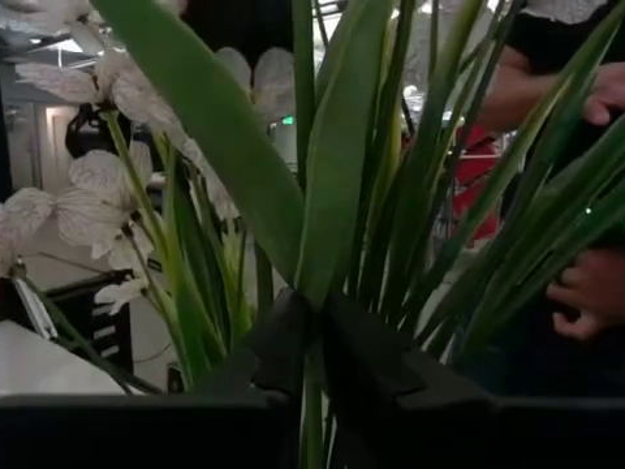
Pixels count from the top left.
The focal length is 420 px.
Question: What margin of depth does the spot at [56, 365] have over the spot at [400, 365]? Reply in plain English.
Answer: Subtracting the depth of the spot at [400, 365] from that of the spot at [56, 365] gives 45.9 centimetres.

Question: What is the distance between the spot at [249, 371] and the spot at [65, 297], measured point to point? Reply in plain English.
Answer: The distance of the spot at [249, 371] from the spot at [65, 297] is about 82.1 centimetres.

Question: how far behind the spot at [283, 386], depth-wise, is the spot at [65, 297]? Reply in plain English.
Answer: The spot at [65, 297] is farther from the camera than the spot at [283, 386] by 68.3 centimetres.

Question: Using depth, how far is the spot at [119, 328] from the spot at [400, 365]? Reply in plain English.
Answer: The spot at [119, 328] and the spot at [400, 365] sit about 88.4 centimetres from each other.

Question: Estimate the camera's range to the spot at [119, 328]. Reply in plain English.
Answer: Measured from the camera, the spot at [119, 328] is 83.2 centimetres away.

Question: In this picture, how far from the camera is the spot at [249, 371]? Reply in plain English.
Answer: The spot at [249, 371] is at a depth of 6.3 centimetres.

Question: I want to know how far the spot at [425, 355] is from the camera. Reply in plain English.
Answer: The spot at [425, 355] is at a depth of 7.2 centimetres.

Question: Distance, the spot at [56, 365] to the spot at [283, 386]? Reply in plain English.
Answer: The Euclidean distance from the spot at [56, 365] to the spot at [283, 386] measures 59.5 centimetres.

